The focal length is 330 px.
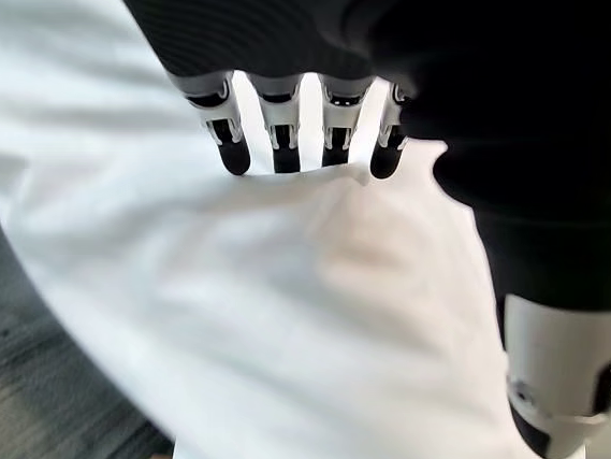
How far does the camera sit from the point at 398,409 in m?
0.182

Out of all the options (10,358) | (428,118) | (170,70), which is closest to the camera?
(428,118)

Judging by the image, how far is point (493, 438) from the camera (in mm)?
188

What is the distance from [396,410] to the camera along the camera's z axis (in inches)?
7.14

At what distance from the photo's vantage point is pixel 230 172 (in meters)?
0.165

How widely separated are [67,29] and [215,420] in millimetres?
219

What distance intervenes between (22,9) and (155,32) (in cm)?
16.7

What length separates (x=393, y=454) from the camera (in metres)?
0.179

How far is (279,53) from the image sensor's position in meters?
0.080

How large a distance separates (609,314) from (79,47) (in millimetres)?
236

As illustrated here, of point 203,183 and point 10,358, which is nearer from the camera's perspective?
point 203,183

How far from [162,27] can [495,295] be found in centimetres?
9.6

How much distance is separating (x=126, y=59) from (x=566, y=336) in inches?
8.44

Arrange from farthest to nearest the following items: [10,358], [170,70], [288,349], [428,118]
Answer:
[10,358]
[288,349]
[170,70]
[428,118]

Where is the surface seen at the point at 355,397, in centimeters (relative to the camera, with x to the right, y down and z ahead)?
(2.7, 8.9, 17.5)

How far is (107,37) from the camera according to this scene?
179mm

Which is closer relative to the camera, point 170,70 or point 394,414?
point 170,70

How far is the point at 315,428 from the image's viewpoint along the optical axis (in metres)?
0.173

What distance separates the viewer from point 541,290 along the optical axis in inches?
2.54

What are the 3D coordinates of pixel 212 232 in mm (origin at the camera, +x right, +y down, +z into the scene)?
(-47, 2, 170)

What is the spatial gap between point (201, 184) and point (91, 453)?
1.691 ft

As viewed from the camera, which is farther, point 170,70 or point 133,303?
point 133,303

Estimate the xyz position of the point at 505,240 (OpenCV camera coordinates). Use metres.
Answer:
(0.037, 0.002, 0.062)
